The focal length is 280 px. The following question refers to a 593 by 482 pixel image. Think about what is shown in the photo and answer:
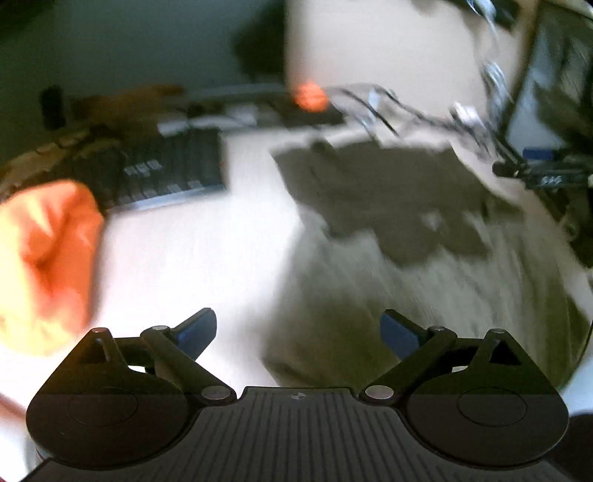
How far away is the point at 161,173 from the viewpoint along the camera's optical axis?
12.16 inches

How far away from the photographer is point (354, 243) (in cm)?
26.9

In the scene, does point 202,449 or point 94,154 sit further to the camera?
point 94,154

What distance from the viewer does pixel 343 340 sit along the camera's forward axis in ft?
0.70

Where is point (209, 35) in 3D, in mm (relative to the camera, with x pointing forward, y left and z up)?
(269, 113, 272)

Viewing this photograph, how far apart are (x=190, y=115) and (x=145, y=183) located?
0.19m

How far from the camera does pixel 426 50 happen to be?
0.39m

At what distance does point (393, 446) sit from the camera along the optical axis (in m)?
0.04

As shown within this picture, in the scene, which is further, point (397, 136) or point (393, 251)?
point (397, 136)

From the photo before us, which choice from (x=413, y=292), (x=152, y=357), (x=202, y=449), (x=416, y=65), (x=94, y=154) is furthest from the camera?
(x=416, y=65)

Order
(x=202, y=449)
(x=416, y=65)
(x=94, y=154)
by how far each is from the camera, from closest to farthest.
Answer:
(x=202, y=449) → (x=94, y=154) → (x=416, y=65)

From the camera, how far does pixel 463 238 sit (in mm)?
269

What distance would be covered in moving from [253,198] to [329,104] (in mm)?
256

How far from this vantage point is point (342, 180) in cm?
31.9

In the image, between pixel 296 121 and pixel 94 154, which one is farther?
pixel 296 121

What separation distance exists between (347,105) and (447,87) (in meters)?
0.23

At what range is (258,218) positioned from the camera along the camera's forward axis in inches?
11.90

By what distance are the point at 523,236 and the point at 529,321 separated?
128 mm

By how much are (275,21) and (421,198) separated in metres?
0.29

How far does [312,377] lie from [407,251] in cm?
15.1

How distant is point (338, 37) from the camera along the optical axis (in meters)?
0.38

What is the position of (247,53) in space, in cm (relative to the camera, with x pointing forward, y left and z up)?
(29.7, 6.6, 25.2)

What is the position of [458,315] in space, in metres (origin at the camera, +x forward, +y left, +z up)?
(0.213, -0.145, -0.063)
